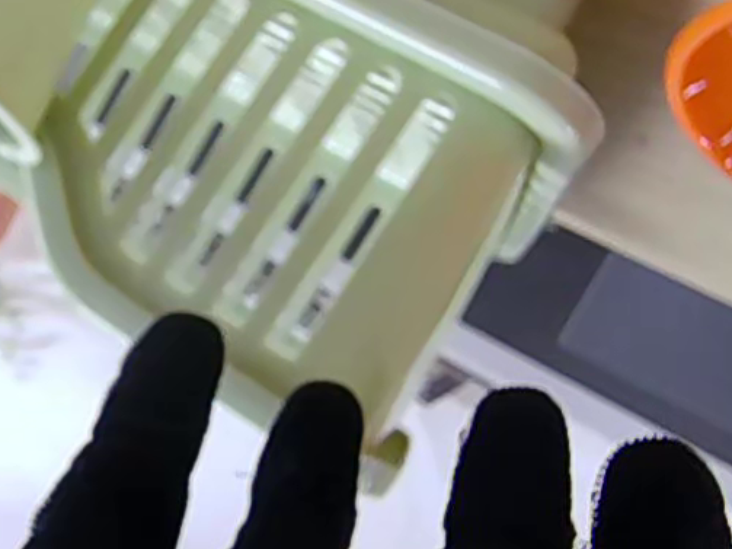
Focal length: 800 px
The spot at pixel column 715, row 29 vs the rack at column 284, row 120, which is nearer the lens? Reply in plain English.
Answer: Looking at the spot at pixel column 715, row 29 and the rack at column 284, row 120, the camera sits closer to the spot at pixel column 715, row 29.
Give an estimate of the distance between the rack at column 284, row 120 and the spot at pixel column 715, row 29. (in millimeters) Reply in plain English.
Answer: Going straight from the rack at column 284, row 120 to the spot at pixel column 715, row 29 covers 124 millimeters.
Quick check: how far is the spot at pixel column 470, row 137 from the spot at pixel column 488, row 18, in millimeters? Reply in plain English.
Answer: The distance from the spot at pixel column 470, row 137 to the spot at pixel column 488, row 18 is 37 millimeters.
